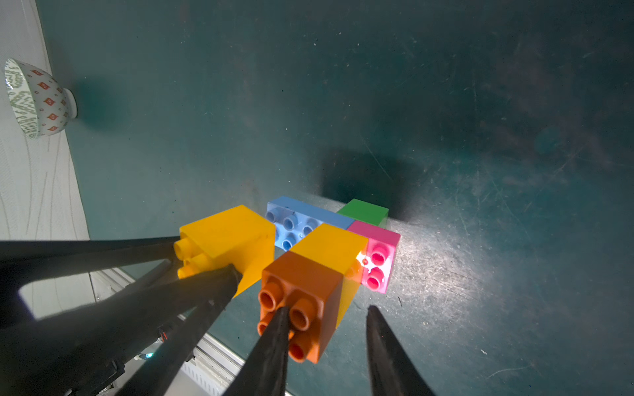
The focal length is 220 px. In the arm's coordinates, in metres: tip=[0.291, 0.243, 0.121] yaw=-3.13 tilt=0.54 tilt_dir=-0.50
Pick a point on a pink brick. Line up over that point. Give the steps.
Pink brick: pixel (384, 240)
Where the gripper would land: (322, 321)
Error right in the image: about 0.013 m
Error up in the image: about 0.018 m
Image right, in the arm's axes = (cos(yaw), sin(yaw)) = (cos(-3.13), sin(-3.13)) = (-1.000, -0.012)
Image up, in the arm's axes = (-sin(yaw), cos(yaw)) = (0.012, -1.000)
Move = error right * image right + error up * image up = 0.013 * (-1.000, -0.012) + 0.018 * (0.012, -1.000) = (-0.013, -0.018) m
New position = tip + move = (0.291, 0.243) + (-0.013, -0.018) = (0.278, 0.225) m
Distance to move = sqrt((-0.013)^2 + (-0.018)^2) = 0.022 m
Already lined up (within 0.02 m)? 0.022 >= 0.02, so no
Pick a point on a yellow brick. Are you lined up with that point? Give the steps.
Yellow brick: pixel (232, 237)
Where the gripper would land: (322, 321)
Error right in the image: about -0.056 m
Error up in the image: about 0.025 m
Image right, in the arm's axes = (cos(yaw), sin(yaw)) = (cos(-3.13), sin(-3.13)) = (-1.000, -0.012)
Image up, in the arm's axes = (-sin(yaw), cos(yaw)) = (0.012, -1.000)
Move = error right * image right + error up * image up = -0.056 * (-1.000, -0.012) + 0.025 * (0.012, -1.000) = (0.056, -0.024) m
New position = tip + move = (0.291, 0.243) + (0.056, -0.024) = (0.347, 0.219) m
Distance to move = sqrt(0.056^2 + (-0.024)^2) = 0.061 m
Lined up (within 0.02 m)? 0.061 >= 0.02, so no
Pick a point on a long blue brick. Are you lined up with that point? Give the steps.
Long blue brick: pixel (296, 217)
Where the gripper would land: (322, 321)
Error right in the image: about -0.048 m
Error up in the image: about 0.022 m
Image right, in the arm's axes = (cos(yaw), sin(yaw)) = (cos(-3.13), sin(-3.13)) = (-1.000, -0.012)
Image up, in the arm's axes = (-sin(yaw), cos(yaw)) = (0.012, -1.000)
Move = error right * image right + error up * image up = -0.048 * (-1.000, -0.012) + 0.022 * (0.012, -1.000) = (0.048, -0.021) m
New position = tip + move = (0.291, 0.243) + (0.048, -0.021) = (0.339, 0.222) m
Distance to move = sqrt(0.048^2 + (-0.021)^2) = 0.052 m
Lined up (within 0.02 m)? 0.052 >= 0.02, so no
